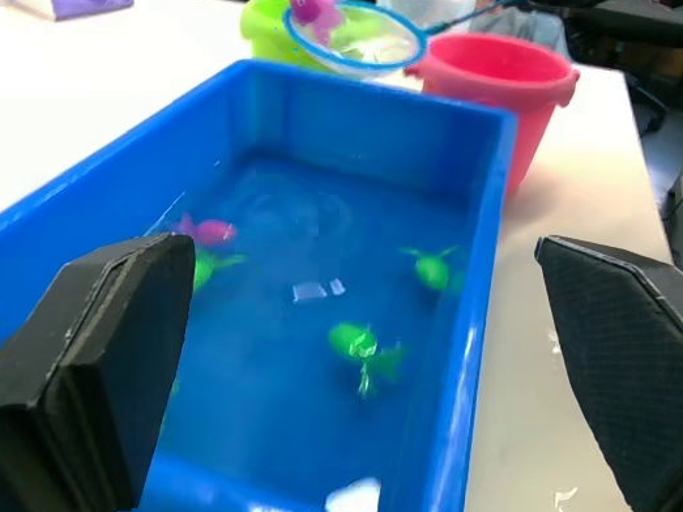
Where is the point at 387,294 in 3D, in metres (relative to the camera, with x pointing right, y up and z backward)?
(0.024, -0.021, -0.274)

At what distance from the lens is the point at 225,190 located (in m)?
0.346

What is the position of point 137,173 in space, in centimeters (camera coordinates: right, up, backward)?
(-10.6, 4.3, -26.6)

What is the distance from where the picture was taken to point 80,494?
60 mm

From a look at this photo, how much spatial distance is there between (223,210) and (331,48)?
5.29 inches

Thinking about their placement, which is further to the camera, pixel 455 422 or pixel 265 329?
pixel 265 329

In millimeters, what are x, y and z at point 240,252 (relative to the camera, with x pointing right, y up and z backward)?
(-59, 1, -301)

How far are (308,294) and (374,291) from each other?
0.115 feet

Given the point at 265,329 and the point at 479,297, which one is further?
the point at 265,329

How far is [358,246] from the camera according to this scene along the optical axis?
0.311m

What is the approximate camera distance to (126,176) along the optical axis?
0.258 m

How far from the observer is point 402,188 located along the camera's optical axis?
0.349 m

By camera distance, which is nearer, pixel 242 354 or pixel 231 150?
pixel 242 354

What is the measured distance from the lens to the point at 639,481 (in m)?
0.069

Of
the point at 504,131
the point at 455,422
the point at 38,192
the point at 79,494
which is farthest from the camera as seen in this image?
the point at 504,131

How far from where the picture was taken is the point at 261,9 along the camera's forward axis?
0.395m

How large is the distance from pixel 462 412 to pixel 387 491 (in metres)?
0.060

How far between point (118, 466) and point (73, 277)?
2.6cm

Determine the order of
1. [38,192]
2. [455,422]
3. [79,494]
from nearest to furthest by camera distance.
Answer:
[79,494] < [455,422] < [38,192]

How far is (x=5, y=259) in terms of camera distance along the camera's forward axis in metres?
0.200

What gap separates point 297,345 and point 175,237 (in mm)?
163

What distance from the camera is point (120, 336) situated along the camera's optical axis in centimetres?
6.2

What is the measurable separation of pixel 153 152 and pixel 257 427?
0.512 feet
